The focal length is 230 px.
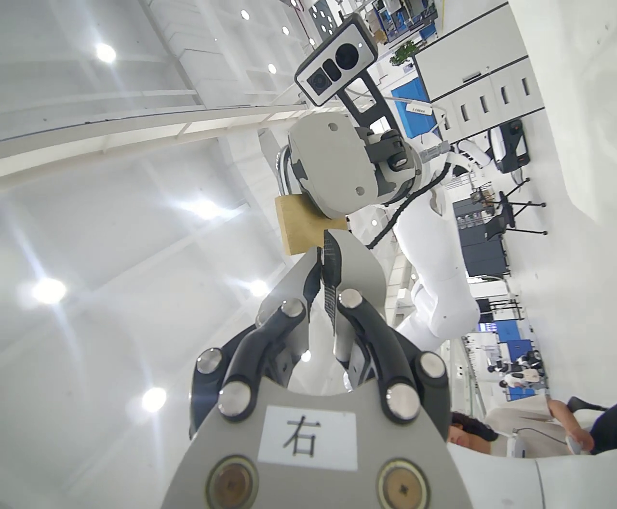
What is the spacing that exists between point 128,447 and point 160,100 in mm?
4365

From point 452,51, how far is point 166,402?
441.2 cm

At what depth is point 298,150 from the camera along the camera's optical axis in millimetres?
123

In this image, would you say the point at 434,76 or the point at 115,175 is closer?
the point at 434,76

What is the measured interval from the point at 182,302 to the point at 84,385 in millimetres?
1257

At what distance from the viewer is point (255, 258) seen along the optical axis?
3.771 metres

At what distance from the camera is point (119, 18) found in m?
2.748

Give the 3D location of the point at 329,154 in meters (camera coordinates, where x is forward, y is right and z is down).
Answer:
(0.129, 0.011, -0.048)

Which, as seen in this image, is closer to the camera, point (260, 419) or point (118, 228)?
point (260, 419)

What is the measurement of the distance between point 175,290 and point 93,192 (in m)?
1.452

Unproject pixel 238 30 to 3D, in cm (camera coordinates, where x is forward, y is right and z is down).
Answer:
(422.3, -140.3, -405.1)

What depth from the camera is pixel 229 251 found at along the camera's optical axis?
347.0 centimetres

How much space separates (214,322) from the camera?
3.153 m

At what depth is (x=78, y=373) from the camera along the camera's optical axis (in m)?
2.071

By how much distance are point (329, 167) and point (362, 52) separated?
11.8cm

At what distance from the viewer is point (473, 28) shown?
1439 millimetres

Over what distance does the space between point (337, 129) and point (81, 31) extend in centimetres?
444.6

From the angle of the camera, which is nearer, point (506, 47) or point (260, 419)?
point (260, 419)

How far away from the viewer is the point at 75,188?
230.6 cm

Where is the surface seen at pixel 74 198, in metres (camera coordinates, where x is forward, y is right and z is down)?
(2.292, -2.547, -0.447)

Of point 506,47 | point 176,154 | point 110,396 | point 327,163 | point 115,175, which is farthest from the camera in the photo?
point 176,154

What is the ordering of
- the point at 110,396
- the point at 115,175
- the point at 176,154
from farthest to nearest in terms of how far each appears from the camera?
1. the point at 176,154
2. the point at 115,175
3. the point at 110,396

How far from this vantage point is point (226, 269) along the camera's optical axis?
3.392 m
